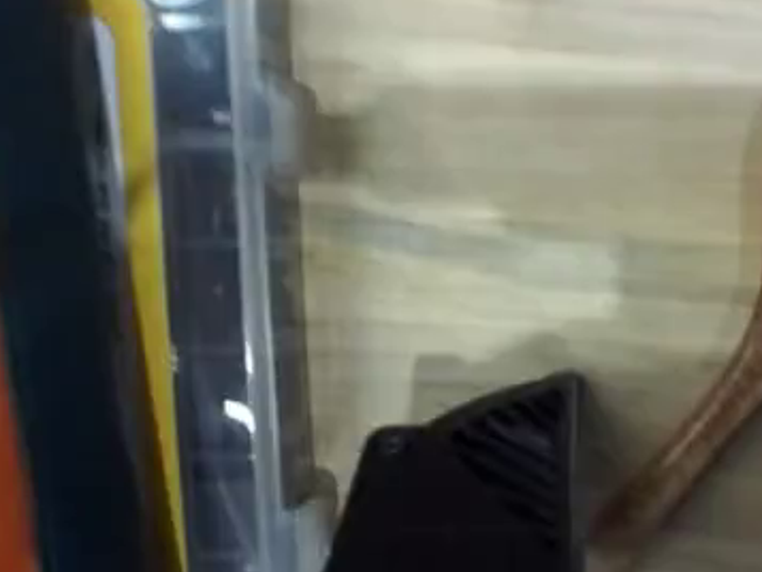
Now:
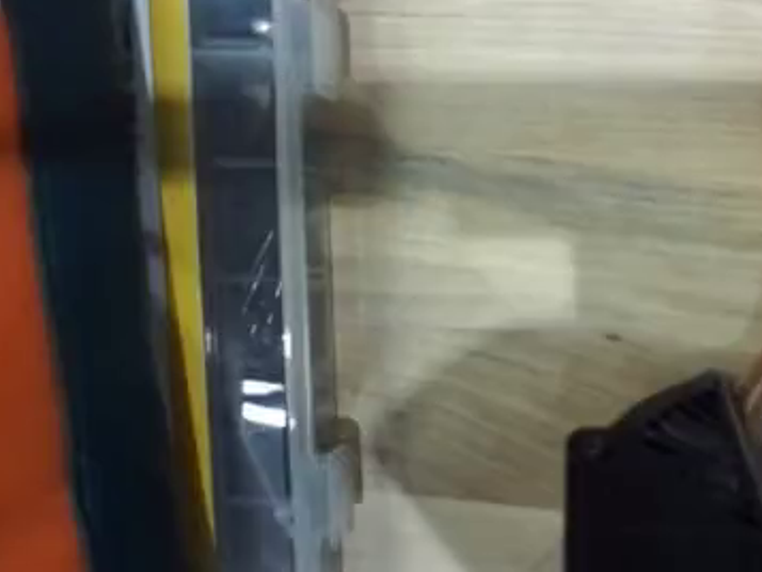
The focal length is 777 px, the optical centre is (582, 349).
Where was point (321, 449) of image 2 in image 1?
[295, 502]
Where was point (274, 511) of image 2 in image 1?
[245, 566]
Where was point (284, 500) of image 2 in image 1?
[255, 553]
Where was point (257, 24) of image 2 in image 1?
[218, 113]
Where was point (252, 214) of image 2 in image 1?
[219, 290]
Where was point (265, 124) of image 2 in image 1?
[228, 206]
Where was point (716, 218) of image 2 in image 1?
[674, 272]
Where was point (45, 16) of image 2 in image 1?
[12, 129]
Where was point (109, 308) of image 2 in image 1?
[80, 390]
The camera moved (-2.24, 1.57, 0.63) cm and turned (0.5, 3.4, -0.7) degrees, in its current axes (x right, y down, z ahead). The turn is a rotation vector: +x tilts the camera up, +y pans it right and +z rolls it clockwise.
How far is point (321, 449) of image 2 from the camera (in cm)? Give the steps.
Same point in image 1: (295, 502)
Lens distortion: small
Without the rotation = (295, 502) rotated by (-0.5, -3.4, 0.7) degrees = (239, 509)
Disparity in x = 239 - 321 = -82 px
Pixels from centre = 239 - 582 = -343 px
Depth = (focal length · move right - pixels from centre · move ahead) / disparity = (777 · (-2.24) - (-343) · 0.63) / (-82) = (-1740.48 - (-216.09)) / (-82) = -1524.39 / (-82) = 18.6 cm
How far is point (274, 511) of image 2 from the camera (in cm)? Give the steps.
Same point in image 1: (245, 566)
Lens distortion: small
Without the rotation = (245, 566) rotated by (-0.5, -3.4, 0.7) degrees = (185, 575)
Disparity in x = 185 - 274 = -89 px
Pixels from centre = 185 - 582 = -397 px
Depth = (focal length · move right - pixels from centre · move ahead) / disparity = (777 · (-2.24) - (-397) · 0.63) / (-89) = (-1740.48 - (-250.11)) / (-89) = -1490.37 / (-89) = 16.7 cm
